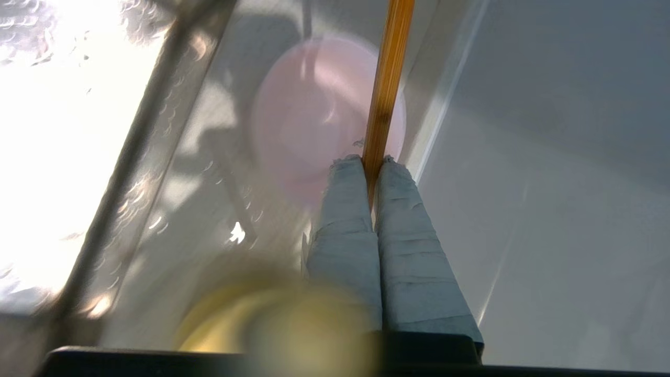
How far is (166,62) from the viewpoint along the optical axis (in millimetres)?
402

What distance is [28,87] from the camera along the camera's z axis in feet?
1.14

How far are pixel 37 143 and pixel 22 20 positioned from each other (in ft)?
0.40

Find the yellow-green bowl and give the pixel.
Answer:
(271, 324)

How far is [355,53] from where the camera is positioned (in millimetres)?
253

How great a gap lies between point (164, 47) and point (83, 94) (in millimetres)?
104

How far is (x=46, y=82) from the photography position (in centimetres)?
35.5

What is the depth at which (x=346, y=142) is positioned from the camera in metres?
0.28

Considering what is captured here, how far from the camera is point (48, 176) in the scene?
36.7cm

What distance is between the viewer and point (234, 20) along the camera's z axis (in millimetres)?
242

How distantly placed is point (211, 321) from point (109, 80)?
0.993 ft

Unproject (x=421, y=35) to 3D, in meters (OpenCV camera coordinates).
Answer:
(0.076, -0.138, 0.298)

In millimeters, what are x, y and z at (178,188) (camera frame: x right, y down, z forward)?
(-111, -2, 237)

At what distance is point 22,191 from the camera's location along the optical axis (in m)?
0.36

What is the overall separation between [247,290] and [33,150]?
0.30m

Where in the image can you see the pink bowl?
[314,131]
